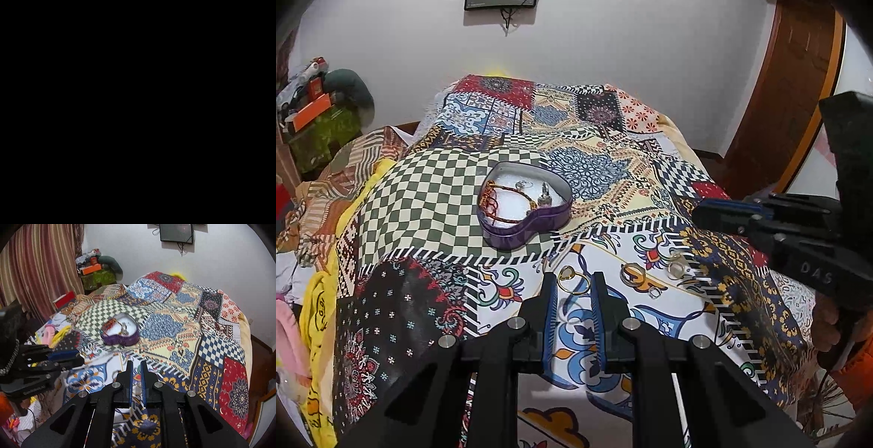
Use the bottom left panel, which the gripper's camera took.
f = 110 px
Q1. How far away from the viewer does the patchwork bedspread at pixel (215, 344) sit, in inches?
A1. Approximately 8.9 in.

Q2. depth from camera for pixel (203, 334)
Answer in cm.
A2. Approximately 23.3 cm.

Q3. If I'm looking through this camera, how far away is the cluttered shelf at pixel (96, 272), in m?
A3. Approximately 1.268 m.

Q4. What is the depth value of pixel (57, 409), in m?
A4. Approximately 0.117 m.

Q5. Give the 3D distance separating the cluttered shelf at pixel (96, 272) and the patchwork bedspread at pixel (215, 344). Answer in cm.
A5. Approximately 161.5 cm.

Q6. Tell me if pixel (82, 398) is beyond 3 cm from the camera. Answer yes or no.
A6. Yes.

